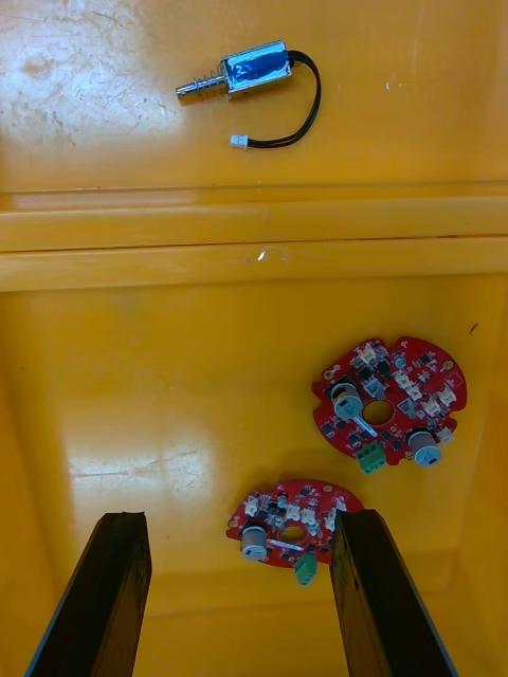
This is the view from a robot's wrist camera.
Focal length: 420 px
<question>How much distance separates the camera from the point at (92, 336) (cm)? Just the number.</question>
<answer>23.7</answer>
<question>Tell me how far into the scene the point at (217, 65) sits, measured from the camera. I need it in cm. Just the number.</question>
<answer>19.7</answer>
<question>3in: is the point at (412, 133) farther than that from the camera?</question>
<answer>Yes.</answer>
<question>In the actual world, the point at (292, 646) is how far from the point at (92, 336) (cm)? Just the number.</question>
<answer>26.5</answer>
